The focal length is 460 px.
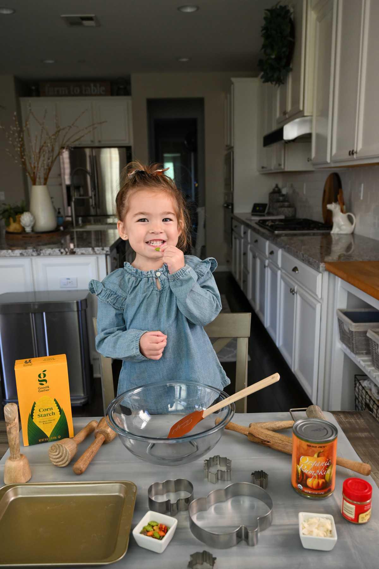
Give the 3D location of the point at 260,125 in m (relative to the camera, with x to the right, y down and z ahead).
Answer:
(0.80, -1.80, 5.23)

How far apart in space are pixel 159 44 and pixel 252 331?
312 centimetres

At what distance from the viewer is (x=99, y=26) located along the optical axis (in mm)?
4176

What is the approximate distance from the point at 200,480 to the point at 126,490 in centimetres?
12

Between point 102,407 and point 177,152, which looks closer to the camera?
point 102,407

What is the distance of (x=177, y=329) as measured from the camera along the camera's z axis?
3.91 feet

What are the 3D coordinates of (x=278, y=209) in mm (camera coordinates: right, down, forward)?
(927, -781, 4809)

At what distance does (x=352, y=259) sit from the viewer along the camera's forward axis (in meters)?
2.18

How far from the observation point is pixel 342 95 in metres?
2.54

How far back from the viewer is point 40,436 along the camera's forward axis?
929 mm

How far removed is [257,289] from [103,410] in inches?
75.2

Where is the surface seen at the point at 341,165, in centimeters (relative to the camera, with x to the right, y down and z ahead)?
(87, -68, 265)

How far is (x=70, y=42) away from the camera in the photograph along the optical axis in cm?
462

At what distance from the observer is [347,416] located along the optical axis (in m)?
1.04

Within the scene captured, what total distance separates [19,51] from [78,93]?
56.7 inches

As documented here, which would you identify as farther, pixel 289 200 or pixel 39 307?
pixel 289 200

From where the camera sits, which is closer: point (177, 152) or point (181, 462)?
point (181, 462)

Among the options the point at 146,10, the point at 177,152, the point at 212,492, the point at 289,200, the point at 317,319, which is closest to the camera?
the point at 212,492

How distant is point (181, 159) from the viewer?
7.53 meters

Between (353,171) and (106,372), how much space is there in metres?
2.53

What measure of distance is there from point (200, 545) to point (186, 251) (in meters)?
0.90

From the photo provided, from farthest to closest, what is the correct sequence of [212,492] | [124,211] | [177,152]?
[177,152] → [124,211] → [212,492]

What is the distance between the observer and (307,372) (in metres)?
2.44
